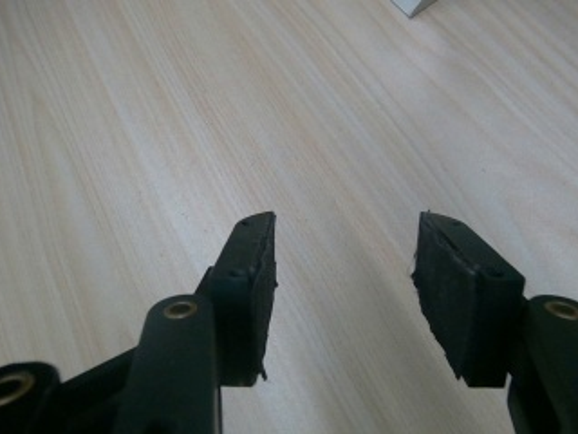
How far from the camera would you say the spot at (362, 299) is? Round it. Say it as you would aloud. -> Seventeen centimetres
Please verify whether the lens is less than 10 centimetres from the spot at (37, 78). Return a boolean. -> False
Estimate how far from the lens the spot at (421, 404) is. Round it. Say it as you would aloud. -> Fifteen centimetres
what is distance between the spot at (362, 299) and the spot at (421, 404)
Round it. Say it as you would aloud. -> Five centimetres
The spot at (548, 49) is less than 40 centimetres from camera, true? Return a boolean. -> True
